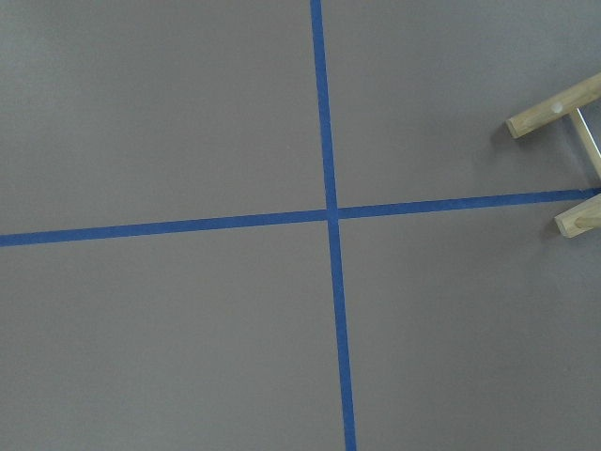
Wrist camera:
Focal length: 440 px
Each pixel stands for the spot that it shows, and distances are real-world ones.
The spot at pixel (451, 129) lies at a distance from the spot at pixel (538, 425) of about 28 cm.
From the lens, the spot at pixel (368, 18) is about 40 cm away.
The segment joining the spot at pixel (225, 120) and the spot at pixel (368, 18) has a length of 16 cm.
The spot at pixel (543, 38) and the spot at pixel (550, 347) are 28 cm apart.
